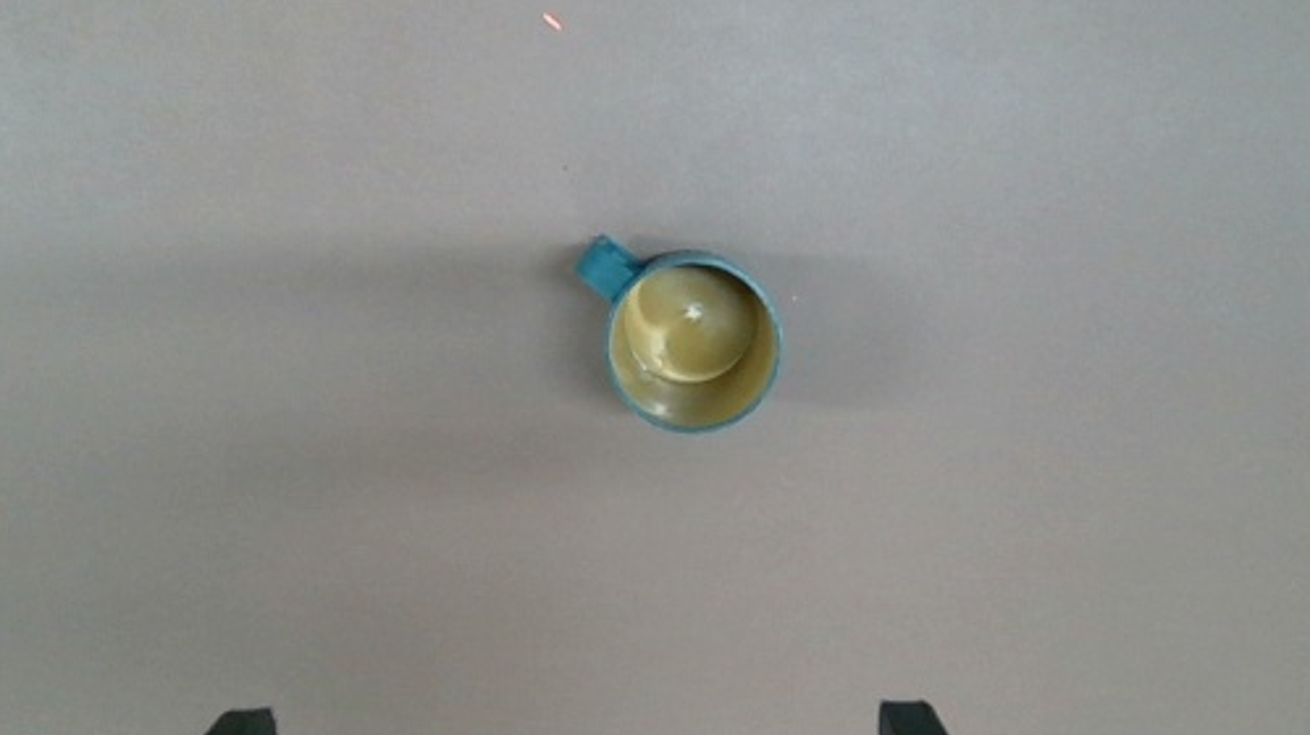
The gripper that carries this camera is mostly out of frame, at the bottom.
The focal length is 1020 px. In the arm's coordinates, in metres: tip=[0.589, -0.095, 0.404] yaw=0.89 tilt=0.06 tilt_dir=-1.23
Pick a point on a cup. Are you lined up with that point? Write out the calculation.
Cup: pixel (689, 324)
Where the gripper would land: (643, 341)
Error right in the picture ≈ 0.024 m
Error up in the picture ≈ 0.008 m
Picture right, in the arm's axes = (cos(yaw), sin(yaw)) = (cos(0.89), sin(0.89)) = (0.629, 0.777)
Picture up, in the arm's axes = (-sin(yaw), cos(yaw)) = (-0.777, 0.629)
Move = error right * picture right + error up * picture up = 0.024 * (0.629, 0.777) + 0.008 * (-0.777, 0.629) = (0.009, 0.024) m
Goal = tip + move = (0.589, -0.095) + (0.009, 0.024) = (0.598, -0.071) m
Distance to move = sqrt(0.009^2 + 0.024^2) = 0.026 m
Lined up (within 0.02 m)? 0.026 >= 0.02, so no
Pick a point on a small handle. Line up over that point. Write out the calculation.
Small handle: pixel (607, 269)
Where the gripper would land: (643, 341)
Error right in the picture ≈ -0.018 m
Error up in the picture ≈ 0.040 m
Picture right, in the arm's axes = (cos(yaw), sin(yaw)) = (cos(0.89), sin(0.89)) = (0.629, 0.777)
Picture up, in the arm's axes = (-sin(yaw), cos(yaw)) = (-0.777, 0.629)
Move = error right * picture right + error up * picture up = -0.018 * (0.629, 0.777) + 0.040 * (-0.777, 0.629) = (-0.042, 0.011) m
Goal = tip + move = (0.589, -0.095) + (-0.042, 0.011) = (0.547, -0.084) m
Distance to move = sqrt((-0.042)^2 + 0.011^2) = 0.043 m
Lined up to begin with (within 0.02 m)? 0.043 >= 0.02, so no
